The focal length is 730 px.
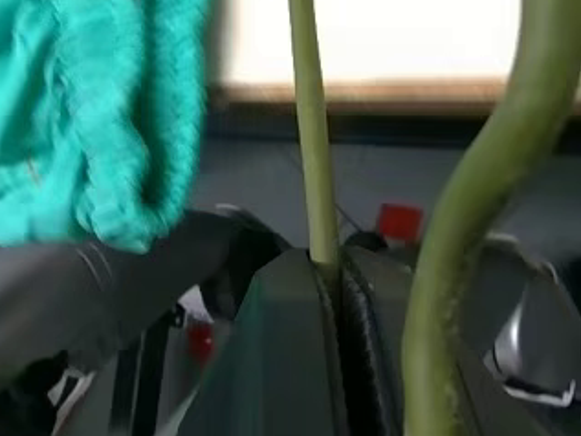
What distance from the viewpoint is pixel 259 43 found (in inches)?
5.83

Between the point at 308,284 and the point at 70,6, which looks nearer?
the point at 308,284

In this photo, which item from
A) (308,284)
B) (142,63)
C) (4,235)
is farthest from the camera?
(4,235)

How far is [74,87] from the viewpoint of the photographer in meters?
0.152

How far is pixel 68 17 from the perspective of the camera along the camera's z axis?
0.151 metres

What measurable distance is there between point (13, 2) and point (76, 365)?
13.90 inches

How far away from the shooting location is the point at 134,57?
0.481ft

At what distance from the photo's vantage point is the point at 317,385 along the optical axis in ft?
0.221

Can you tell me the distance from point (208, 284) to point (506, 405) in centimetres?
56.1

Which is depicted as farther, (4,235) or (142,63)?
(4,235)

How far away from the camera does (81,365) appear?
47.8cm

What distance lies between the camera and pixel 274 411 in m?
0.064

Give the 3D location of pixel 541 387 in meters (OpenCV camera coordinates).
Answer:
(0.190, 0.129, 0.562)

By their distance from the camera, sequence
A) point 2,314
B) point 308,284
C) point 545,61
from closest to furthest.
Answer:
1. point 545,61
2. point 308,284
3. point 2,314

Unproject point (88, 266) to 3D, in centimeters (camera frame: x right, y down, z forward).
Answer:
(-13.4, 3.2, 47.5)

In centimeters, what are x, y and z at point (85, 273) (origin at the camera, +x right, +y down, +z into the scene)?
(-13.6, 3.7, 47.3)

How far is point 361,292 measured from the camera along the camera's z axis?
3.22 inches

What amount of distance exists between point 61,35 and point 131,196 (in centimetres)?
3.9

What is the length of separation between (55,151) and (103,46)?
0.033 m

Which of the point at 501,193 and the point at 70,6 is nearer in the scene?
the point at 501,193

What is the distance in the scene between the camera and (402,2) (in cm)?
13.5
